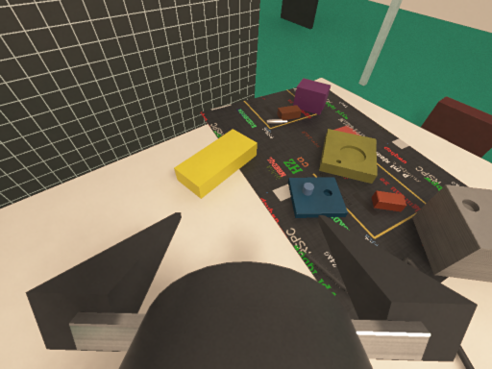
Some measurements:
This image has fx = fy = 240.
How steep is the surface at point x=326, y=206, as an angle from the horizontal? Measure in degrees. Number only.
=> 0
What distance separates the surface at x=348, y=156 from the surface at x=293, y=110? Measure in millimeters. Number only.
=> 152
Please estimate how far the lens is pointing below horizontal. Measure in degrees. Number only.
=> 50
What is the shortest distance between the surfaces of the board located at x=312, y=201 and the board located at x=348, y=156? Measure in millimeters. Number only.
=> 17
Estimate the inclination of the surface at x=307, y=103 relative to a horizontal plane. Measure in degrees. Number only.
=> 90
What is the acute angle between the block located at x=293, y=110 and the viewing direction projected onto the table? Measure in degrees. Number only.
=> 71
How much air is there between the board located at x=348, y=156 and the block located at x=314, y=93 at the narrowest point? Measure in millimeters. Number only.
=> 75
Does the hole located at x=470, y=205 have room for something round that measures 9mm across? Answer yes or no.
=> yes
